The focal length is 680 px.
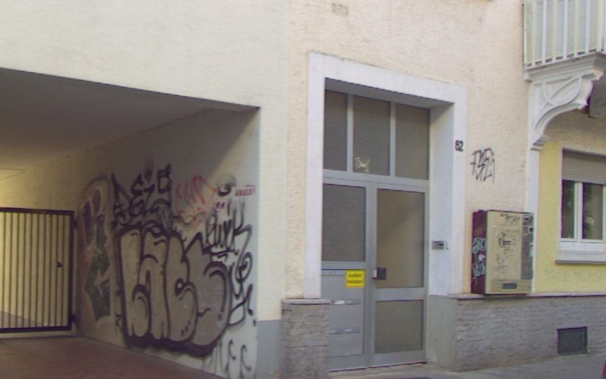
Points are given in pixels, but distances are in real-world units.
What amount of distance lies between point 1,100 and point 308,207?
3.66 metres

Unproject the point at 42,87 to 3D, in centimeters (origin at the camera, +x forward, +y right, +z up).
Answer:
(672, -265, 103)

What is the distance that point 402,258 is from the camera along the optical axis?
31.5ft

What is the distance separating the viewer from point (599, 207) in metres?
11.8

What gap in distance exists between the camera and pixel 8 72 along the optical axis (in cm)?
561

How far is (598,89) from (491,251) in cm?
347

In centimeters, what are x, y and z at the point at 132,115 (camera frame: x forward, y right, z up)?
(838, -214, 90)

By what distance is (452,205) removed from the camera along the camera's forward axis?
910cm

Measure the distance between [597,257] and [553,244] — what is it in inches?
44.2

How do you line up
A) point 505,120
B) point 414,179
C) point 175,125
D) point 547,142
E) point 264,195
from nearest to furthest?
point 264,195 < point 175,125 < point 414,179 < point 505,120 < point 547,142

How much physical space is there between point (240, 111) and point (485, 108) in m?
3.74

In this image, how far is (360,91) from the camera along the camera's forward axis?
8.59m

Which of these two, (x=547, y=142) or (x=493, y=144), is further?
(x=547, y=142)

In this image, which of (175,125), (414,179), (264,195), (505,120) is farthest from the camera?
(505,120)

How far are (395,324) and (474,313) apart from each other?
1.00 metres

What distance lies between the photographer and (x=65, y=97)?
7.28 metres

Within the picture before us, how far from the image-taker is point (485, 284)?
905 centimetres

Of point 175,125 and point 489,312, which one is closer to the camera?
point 175,125

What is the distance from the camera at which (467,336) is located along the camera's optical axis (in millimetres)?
9018

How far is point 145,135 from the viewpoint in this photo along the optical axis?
29.6ft

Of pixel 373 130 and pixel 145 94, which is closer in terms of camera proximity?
pixel 145 94

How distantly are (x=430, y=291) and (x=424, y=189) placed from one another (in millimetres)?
1278

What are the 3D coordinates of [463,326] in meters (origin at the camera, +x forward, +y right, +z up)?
(8.94, 1.98, -1.67)
